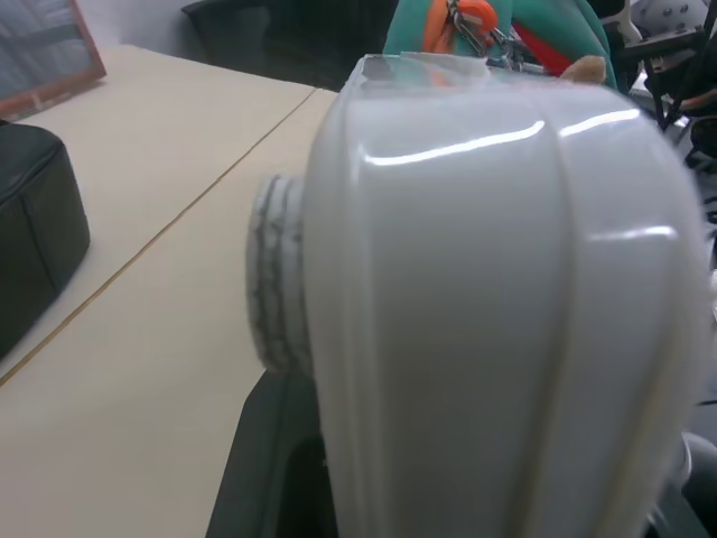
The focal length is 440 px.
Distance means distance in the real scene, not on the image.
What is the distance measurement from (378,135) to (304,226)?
0.014 m

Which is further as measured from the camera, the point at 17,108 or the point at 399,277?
the point at 17,108

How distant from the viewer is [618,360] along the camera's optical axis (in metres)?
0.047

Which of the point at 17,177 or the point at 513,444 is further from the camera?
the point at 17,177

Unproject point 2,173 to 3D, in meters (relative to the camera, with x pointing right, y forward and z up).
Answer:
(-0.218, 0.267, 0.060)

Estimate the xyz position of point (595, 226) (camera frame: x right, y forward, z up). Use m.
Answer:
(0.026, 0.047, 0.005)

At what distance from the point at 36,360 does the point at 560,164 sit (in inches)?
13.46

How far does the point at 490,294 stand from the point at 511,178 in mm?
13

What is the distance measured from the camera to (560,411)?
0.048 meters

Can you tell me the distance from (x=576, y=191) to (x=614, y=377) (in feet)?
0.067

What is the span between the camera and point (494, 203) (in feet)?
0.155

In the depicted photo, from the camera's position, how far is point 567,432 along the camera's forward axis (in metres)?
0.048

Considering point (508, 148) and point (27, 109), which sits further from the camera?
point (27, 109)

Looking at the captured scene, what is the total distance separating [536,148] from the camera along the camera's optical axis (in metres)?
0.050

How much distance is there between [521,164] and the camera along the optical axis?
0.049 metres

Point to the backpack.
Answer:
(494, 34)

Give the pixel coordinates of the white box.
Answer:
(494,279)

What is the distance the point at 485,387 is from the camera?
4.6 cm

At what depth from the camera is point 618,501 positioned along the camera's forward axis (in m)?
0.051
